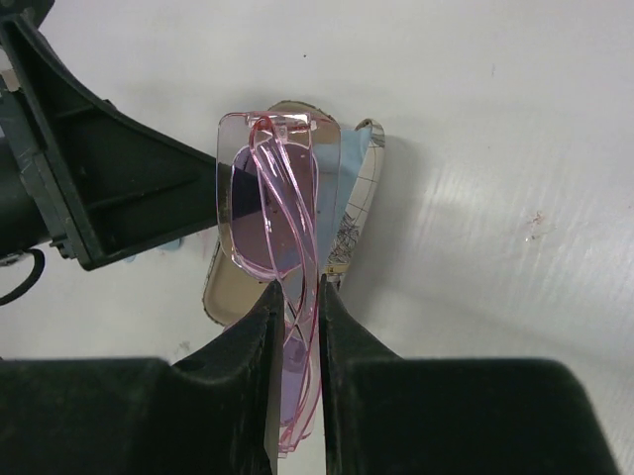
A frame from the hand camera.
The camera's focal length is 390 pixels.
The range from the camera to pixel (x=490, y=258) is 22.1 centimeters.
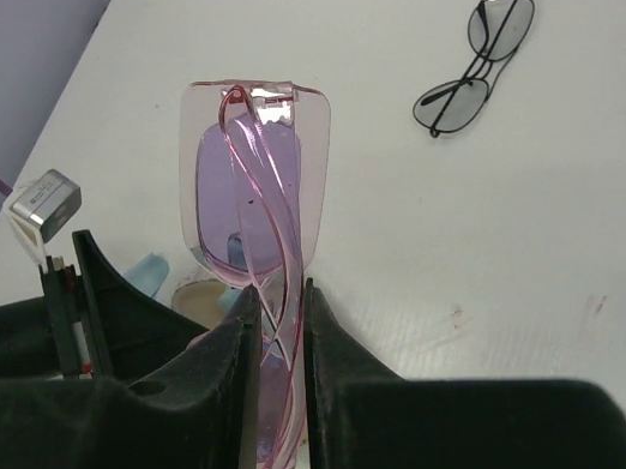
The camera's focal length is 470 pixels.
The range from the camera to pixel (x=151, y=90) is 58.0 centimeters.
